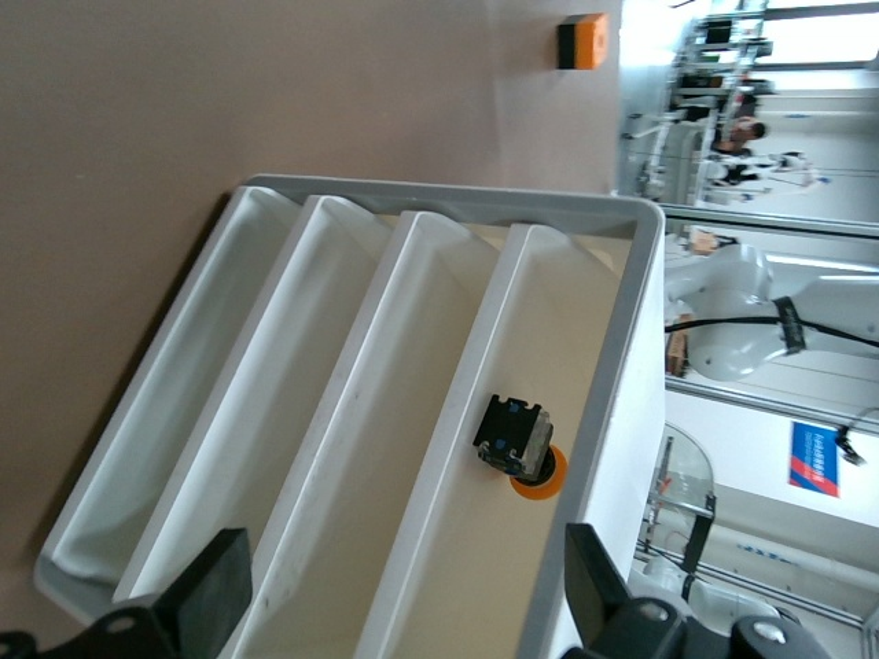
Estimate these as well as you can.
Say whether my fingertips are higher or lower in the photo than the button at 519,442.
lower
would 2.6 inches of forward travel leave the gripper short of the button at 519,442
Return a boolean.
true
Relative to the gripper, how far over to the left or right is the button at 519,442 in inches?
right: 2.0 inches
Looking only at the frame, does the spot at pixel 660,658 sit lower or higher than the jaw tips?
lower
